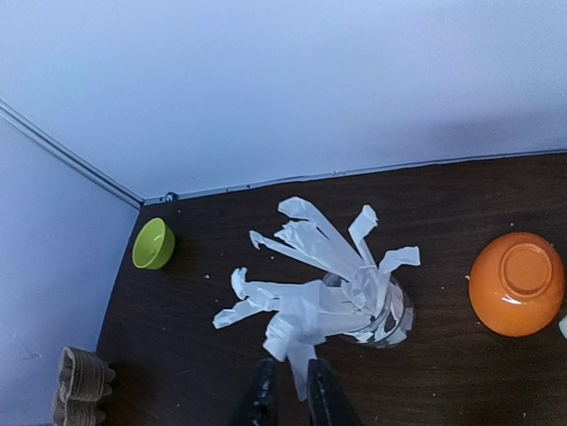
**Check which of the point at (x=423, y=394) and the point at (x=532, y=157) is farther from the camera.**
point at (x=532, y=157)

**how far away is the point at (x=128, y=169) from the camera in this shot
(in cm) Roughly is fine.**
66

**What distance is the point at (x=192, y=290) from the camera at in cm? Roughly is fine.**
52

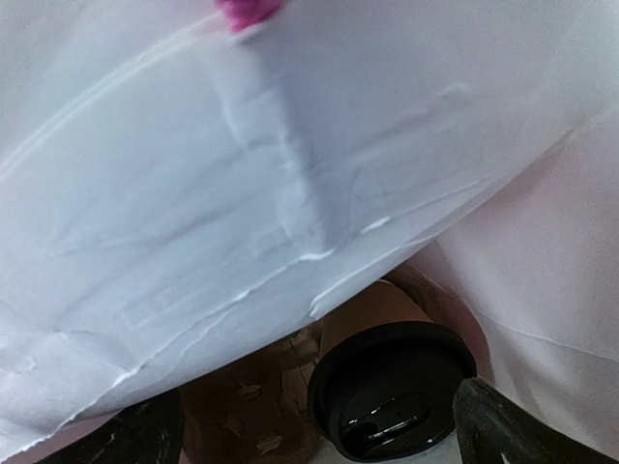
**how far away is the point at (x=103, y=250) from the camera in this shot
(in cm) Roughly is fine.**
5

**What distance is the point at (x=159, y=380) from the camera at in cm? Roughly is fine.**
7

